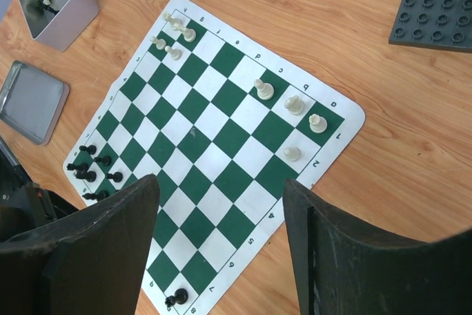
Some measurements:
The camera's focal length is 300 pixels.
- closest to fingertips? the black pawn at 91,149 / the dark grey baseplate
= dark grey baseplate
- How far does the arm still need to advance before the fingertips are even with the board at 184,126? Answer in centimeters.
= 19.1
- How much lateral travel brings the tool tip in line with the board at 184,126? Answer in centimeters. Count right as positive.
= -5.7
